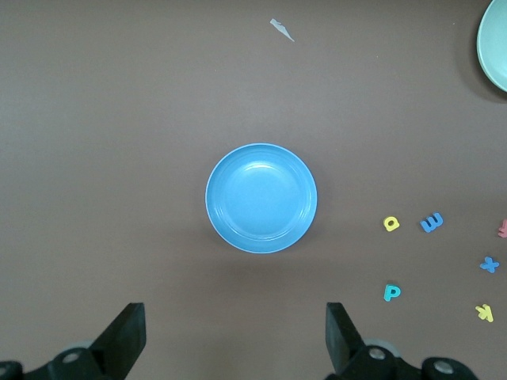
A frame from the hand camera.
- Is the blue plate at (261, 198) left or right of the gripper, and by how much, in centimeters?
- I'd say 1.9 cm right.
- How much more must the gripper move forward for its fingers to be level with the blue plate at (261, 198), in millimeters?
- Close to 402 mm.
